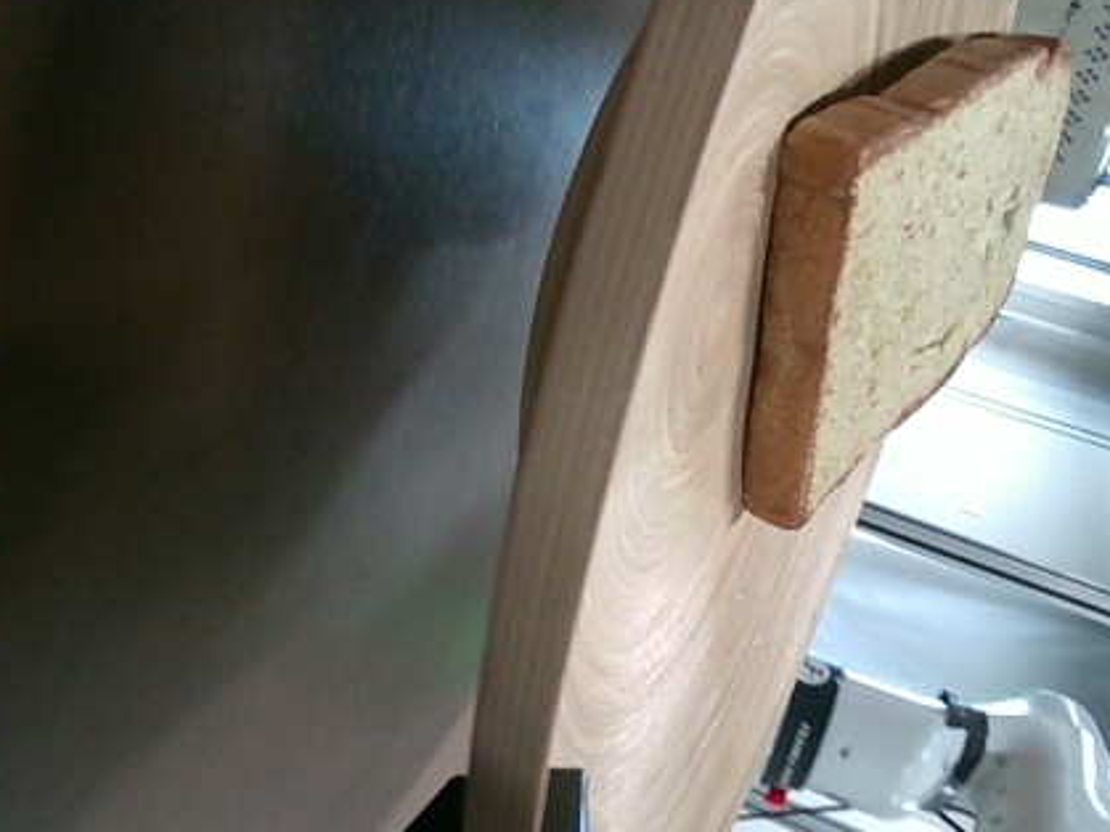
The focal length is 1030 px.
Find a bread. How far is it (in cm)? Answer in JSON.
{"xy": [912, 184], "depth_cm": 16.9}
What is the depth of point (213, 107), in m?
0.128
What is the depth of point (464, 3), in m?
0.179
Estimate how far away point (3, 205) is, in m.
0.103
